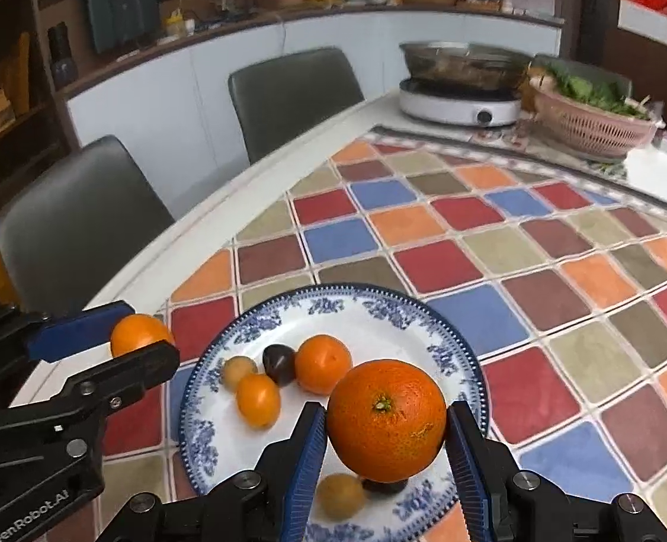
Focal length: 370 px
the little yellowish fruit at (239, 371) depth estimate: 0.25 m
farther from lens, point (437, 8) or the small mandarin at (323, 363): point (437, 8)
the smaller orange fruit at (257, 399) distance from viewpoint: 0.23 m
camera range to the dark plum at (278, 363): 0.25 m
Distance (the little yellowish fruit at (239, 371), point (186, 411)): 0.05 m
